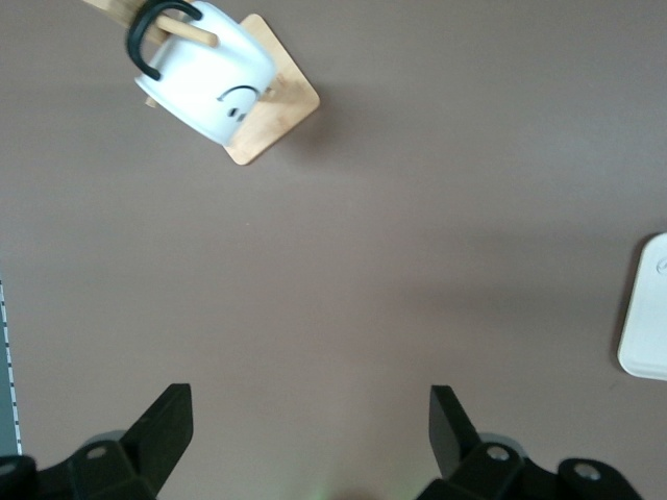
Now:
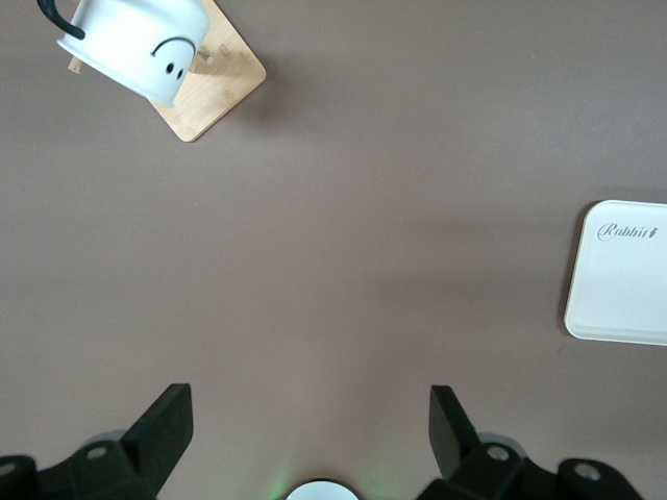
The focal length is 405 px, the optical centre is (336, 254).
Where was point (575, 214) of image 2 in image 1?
[633, 243]
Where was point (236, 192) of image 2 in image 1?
[285, 213]
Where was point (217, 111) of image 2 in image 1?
[271, 137]
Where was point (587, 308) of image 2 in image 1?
[643, 344]
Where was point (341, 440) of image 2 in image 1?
[378, 463]
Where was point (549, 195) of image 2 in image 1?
[604, 225]
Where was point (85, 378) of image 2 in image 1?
[136, 386]
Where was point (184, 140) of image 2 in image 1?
[239, 163]
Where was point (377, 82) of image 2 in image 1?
[428, 110]
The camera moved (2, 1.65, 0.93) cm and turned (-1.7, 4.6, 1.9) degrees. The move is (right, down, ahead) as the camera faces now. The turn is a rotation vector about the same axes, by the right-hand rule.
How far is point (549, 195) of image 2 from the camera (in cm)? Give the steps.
Match in image 1: (604, 225)
Lens distortion: small
With the camera's turn undone = (604, 225) rotated by (1.7, -4.6, -1.9) degrees = (559, 207)
Parallax in y = 207 - 195 = 12 px
Pixels from centre = 207 - 254 = -47 px
Depth = (focal length * move down - pixels from centre * move ahead) / parallax = (405 * 1.65 - (-47) * 0.93) / 12 = (668.25 - (-43.71)) / 12 = 711.96 / 12 = 59.3 cm
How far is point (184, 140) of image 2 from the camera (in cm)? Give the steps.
Match in image 1: (239, 163)
Lens distortion: small
With the camera's turn undone = (239, 163) rotated by (1.7, -4.6, -1.9) degrees = (200, 152)
Parallax in x = 200 - 184 = 16 px
Pixels from centre = 200 - 336 = -136 px
Depth = (focal length * move right - pixels from centre * move ahead) / parallax = (405 * 2 - (-136) * 0.93) / 16 = (810 - (-126.48)) / 16 = 936.48 / 16 = 58.5 cm
